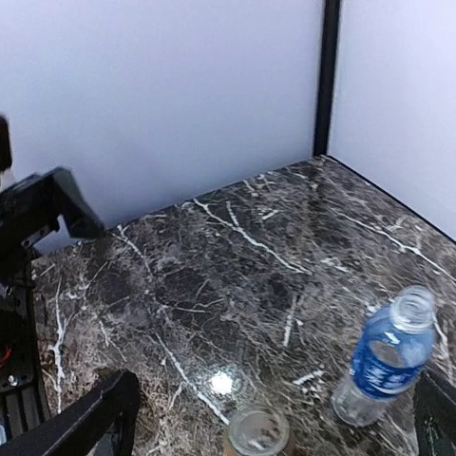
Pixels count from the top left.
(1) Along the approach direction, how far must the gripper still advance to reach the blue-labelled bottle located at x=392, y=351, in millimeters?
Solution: 98
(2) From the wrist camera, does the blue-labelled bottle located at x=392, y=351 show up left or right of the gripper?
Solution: right
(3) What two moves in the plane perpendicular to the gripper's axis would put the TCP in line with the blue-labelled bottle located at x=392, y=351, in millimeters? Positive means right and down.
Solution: 87, 91
